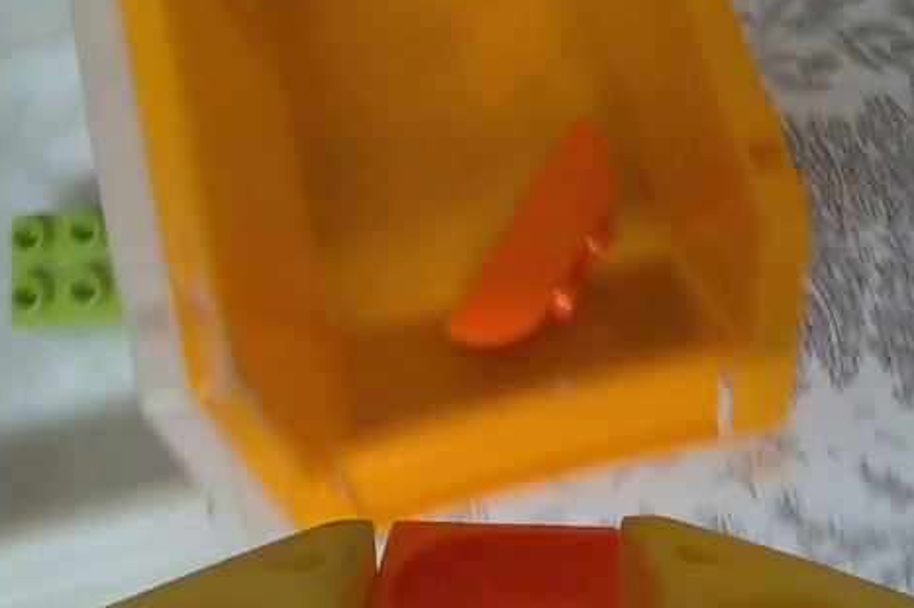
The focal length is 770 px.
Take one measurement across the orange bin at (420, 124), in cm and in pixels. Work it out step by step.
Real size ≈ 11.9 cm
Edge pixels: (152, 171), (751, 67)
Apparent size = √((751 - 152)² + (171 - 67)²) = 608 px
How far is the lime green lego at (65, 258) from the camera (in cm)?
20.9
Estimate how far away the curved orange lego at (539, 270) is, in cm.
19.0
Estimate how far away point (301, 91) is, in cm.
23.2
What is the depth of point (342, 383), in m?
0.21
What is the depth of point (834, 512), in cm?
20.7
